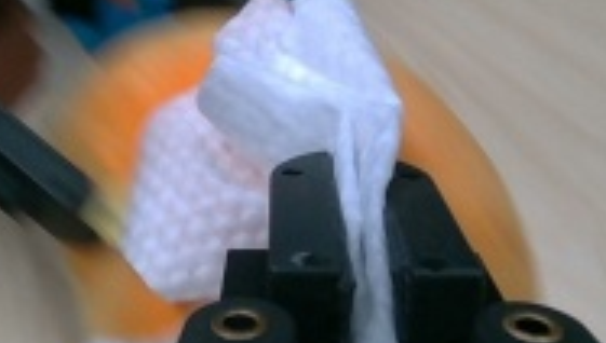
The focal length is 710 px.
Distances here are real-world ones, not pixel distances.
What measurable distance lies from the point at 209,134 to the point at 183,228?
20 mm

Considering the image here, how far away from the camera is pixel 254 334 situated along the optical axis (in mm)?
68

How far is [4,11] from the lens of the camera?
0.745 ft

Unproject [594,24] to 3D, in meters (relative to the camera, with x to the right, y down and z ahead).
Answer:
(0.144, -0.073, 0.353)

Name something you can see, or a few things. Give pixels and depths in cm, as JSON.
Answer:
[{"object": "wipe", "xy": [303, 118], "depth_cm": 11.3}]

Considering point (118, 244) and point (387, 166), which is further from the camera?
point (118, 244)

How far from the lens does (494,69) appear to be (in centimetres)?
33.3

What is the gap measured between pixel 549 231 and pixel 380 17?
0.515 ft

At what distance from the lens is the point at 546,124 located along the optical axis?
30.3 cm

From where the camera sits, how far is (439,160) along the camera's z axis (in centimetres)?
14.3

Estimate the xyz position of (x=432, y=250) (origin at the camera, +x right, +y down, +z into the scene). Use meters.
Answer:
(0.015, 0.009, 0.081)

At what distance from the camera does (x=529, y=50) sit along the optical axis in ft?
1.123

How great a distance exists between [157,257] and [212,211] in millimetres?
13

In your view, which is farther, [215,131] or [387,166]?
[215,131]

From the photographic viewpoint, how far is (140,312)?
0.130m

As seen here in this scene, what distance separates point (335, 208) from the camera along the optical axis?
8.8cm

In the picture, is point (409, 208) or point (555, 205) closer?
point (409, 208)

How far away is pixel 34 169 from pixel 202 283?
4.7cm
